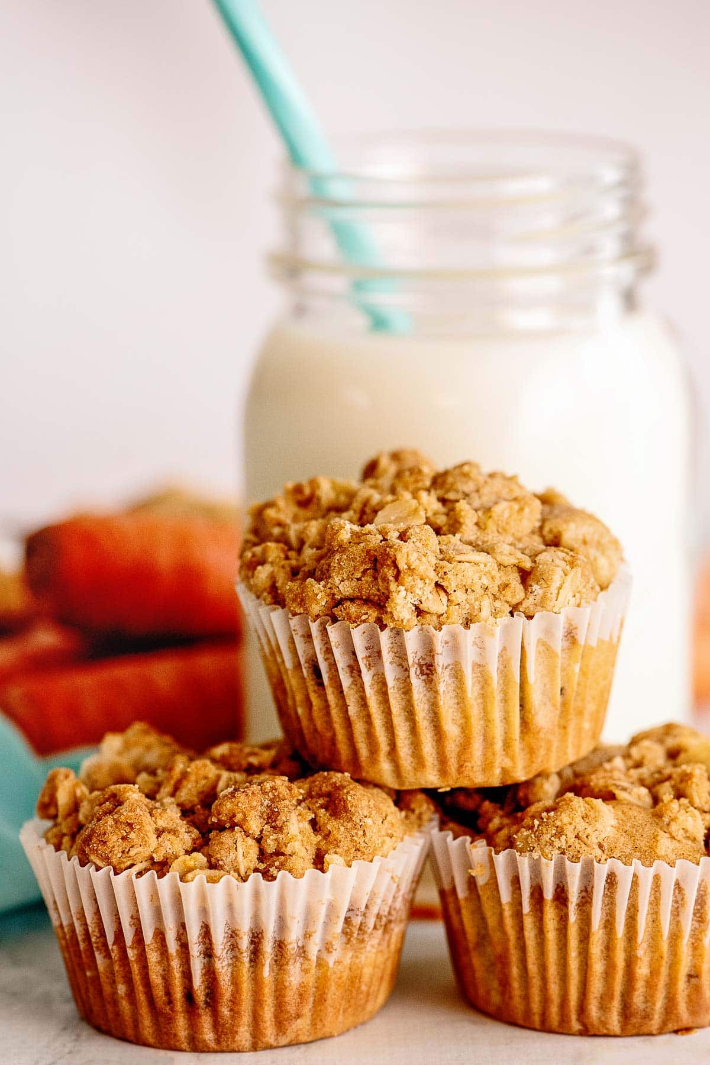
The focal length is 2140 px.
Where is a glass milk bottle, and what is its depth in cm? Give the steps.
Position in the image: (492, 356)
Opposite edges: (339, 155), (688, 709)
Size in pixels = sqrt((688 - 339)^2 + (709 - 155)^2) = 655 px
Real size ≈ 13.3 cm
Distance from the camera = focal length * real size / size in pixels = 2140 * 13.3 / 655 = 43.5 cm
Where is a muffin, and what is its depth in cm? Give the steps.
Position in the image: (222, 891)
Opposite edges: (28, 857), (404, 920)
Size in pixels = sqrt((404 - 28)^2 + (920 - 857)^2) = 381 px
Real size ≈ 6.2 cm
Distance from the camera = focal length * real size / size in pixels = 2140 * 6.2 / 381 = 34.8 cm
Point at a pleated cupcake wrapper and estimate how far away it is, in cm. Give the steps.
Position in the image: (228, 948)
Opposite edges: (62, 945), (400, 948)
Size in pixels = sqrt((400 - 62)^2 + (948 - 945)^2) = 338 px
Real size ≈ 5.5 cm
Distance from the camera = focal length * real size / size in pixels = 2140 * 5.5 / 338 = 34.8 cm
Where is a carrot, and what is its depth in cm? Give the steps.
Position in the image: (138, 573)
Opposite edges: (26, 562), (232, 581)
Size in pixels = sqrt((232 - 26)^2 + (581 - 562)^2) = 207 px
Real size ≈ 5.3 cm
Distance from the camera = focal length * real size / size in pixels = 2140 * 5.3 / 207 = 54.8 cm
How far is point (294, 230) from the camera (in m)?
0.45
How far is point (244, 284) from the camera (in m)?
0.69
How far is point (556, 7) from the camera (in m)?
0.63
